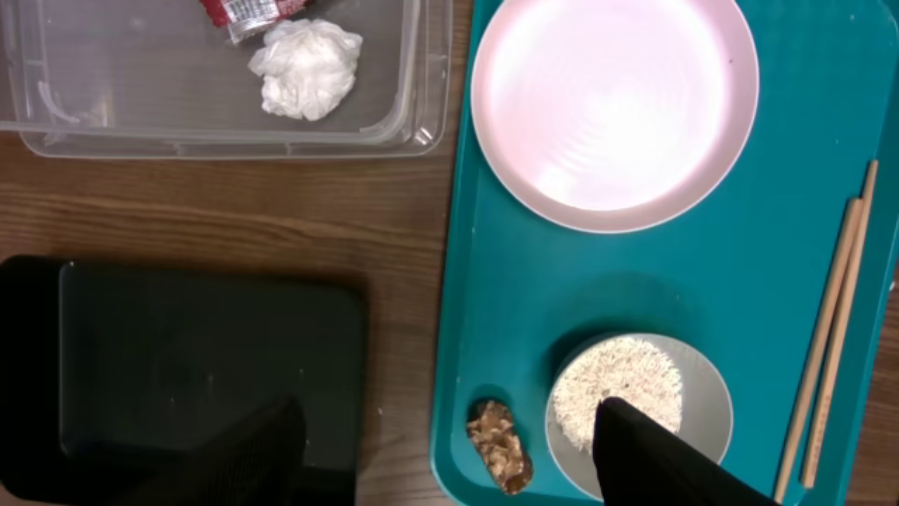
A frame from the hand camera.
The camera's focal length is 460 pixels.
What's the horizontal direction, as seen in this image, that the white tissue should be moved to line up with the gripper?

Right.

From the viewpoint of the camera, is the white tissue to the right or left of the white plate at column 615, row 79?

Left.

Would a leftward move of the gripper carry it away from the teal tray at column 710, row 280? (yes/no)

Yes.

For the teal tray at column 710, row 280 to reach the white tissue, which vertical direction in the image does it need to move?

Up.

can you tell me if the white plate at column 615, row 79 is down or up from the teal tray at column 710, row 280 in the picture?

Up.

